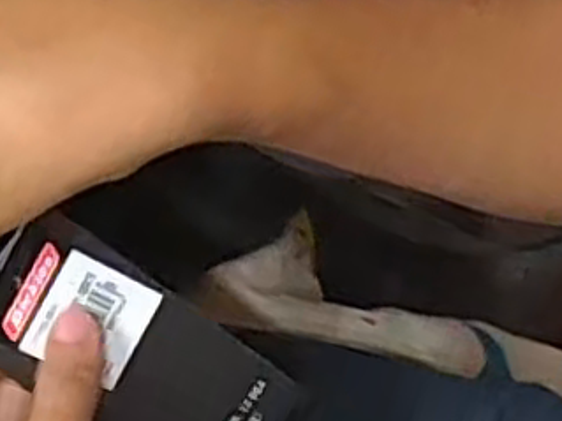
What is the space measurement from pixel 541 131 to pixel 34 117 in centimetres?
13.6

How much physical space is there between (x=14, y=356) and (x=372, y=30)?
14.5 cm

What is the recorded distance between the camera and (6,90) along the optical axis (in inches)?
9.64

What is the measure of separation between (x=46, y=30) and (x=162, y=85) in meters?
0.03

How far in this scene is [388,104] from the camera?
10.98 inches

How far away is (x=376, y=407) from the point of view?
49.1cm

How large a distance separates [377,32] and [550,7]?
59mm

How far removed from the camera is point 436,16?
29.0 cm

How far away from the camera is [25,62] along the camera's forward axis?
24.4cm

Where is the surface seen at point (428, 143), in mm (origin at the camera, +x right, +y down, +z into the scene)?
(39, -18, 296)

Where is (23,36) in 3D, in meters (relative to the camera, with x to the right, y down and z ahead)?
(-0.057, -0.039, 0.249)

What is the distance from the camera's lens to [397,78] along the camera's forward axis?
28.0 centimetres

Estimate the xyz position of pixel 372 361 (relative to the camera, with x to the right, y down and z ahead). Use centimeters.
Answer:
(4.3, 7.2, 51.9)

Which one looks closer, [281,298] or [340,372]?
[340,372]

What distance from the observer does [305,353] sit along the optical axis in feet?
1.70

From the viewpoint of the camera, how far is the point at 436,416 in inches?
19.06

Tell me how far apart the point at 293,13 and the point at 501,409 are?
26.4 centimetres

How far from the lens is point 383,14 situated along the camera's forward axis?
0.29 m

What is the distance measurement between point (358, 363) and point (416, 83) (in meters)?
0.26
